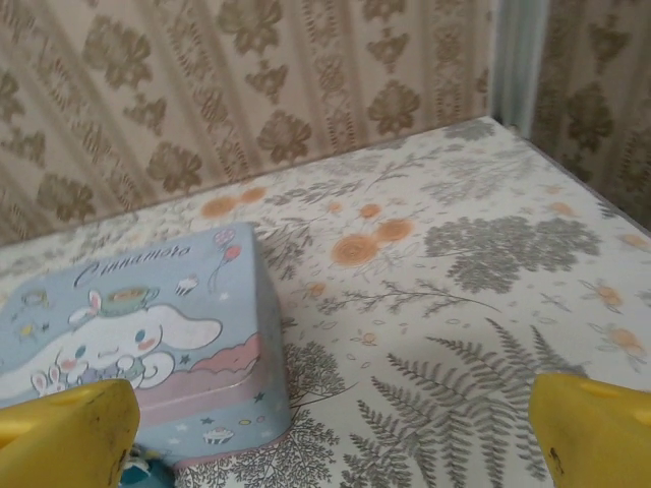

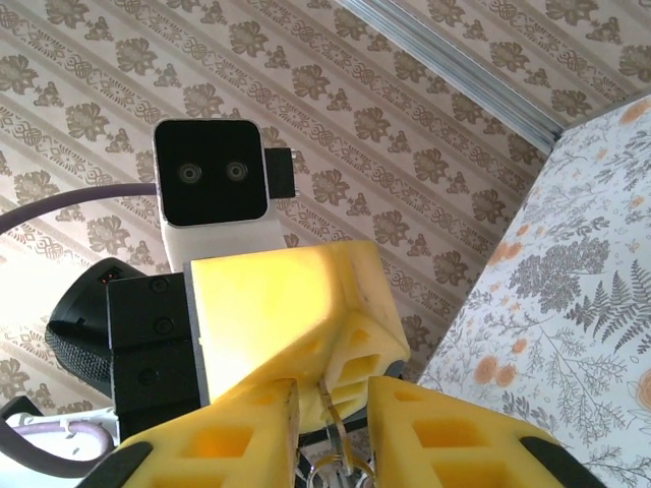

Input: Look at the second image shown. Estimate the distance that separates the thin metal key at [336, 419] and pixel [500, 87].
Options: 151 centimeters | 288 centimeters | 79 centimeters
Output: 79 centimeters
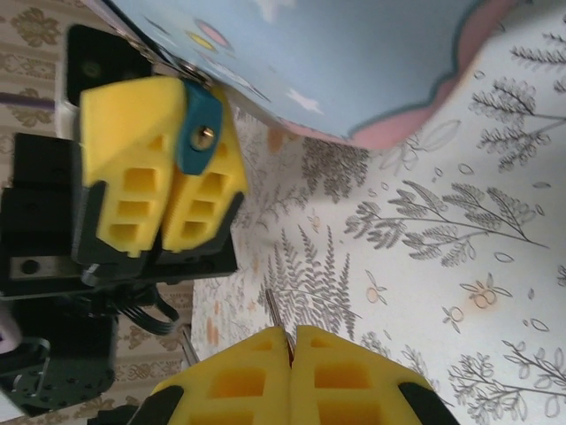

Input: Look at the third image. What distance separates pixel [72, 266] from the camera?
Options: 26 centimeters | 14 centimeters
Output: 14 centimeters
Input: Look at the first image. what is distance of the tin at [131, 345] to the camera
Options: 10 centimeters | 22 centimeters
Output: 22 centimeters
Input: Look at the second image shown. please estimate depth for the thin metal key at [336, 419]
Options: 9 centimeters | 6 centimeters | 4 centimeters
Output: 9 centimeters
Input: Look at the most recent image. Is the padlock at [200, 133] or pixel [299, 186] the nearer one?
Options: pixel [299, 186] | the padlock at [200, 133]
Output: the padlock at [200, 133]
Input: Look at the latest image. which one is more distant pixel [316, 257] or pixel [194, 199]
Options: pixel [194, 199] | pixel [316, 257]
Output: pixel [316, 257]
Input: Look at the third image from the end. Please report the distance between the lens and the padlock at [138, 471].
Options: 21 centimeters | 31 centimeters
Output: 21 centimeters
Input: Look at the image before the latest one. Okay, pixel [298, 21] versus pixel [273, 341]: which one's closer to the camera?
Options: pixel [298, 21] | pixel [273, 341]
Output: pixel [273, 341]
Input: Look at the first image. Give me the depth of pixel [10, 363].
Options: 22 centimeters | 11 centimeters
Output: 22 centimeters
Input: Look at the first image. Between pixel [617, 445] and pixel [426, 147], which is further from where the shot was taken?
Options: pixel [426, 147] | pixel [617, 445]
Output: pixel [426, 147]
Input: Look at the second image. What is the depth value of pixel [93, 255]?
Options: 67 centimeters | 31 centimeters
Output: 67 centimeters
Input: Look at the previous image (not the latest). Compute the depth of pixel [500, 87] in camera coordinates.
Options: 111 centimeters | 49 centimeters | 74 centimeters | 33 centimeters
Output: 74 centimeters
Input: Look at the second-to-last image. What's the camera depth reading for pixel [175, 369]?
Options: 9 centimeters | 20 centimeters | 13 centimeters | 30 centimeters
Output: 13 centimeters
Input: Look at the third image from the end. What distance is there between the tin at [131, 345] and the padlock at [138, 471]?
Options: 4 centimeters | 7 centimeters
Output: 7 centimeters
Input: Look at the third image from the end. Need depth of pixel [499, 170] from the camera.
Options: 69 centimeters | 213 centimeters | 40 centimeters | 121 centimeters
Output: 40 centimeters
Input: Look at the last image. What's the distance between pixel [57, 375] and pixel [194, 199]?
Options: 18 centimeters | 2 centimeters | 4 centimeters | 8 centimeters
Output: 18 centimeters
